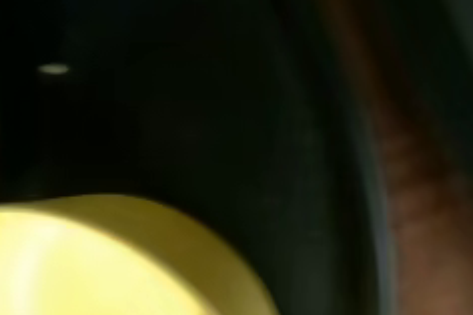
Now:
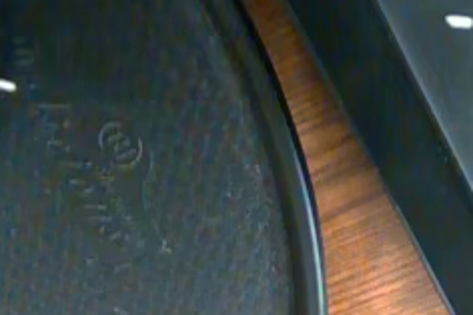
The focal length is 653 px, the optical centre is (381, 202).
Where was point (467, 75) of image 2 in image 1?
out of view
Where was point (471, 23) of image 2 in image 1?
out of view
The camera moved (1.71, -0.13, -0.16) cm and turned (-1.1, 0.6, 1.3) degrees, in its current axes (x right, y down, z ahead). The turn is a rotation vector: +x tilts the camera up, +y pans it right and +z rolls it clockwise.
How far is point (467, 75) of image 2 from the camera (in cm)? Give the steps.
Same point in image 1: out of view, so can't triangulate
Estimated depth ≈ 17.2 cm
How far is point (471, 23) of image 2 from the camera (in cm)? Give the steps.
Same point in image 1: out of view, so can't triangulate
Estimated depth ≈ 16.7 cm
